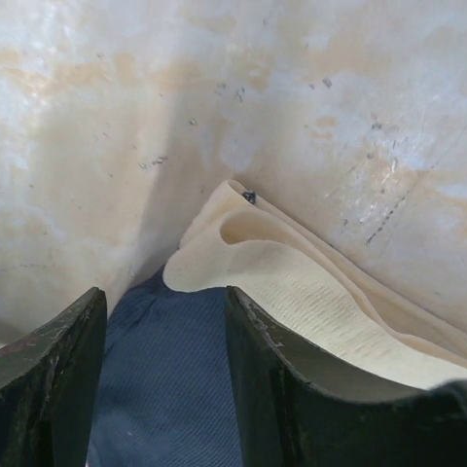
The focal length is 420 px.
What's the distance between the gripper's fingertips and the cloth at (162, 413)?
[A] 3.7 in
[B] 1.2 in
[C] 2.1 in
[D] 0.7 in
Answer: A
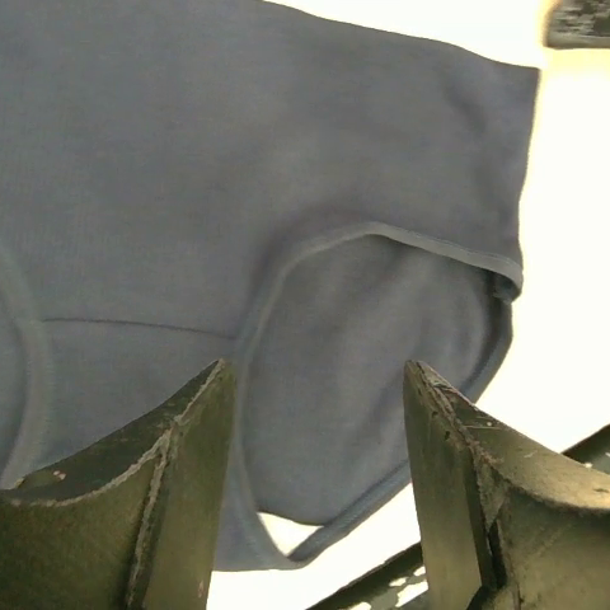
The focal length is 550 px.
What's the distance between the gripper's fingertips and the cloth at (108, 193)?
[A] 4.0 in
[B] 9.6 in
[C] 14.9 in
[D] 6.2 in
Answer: A
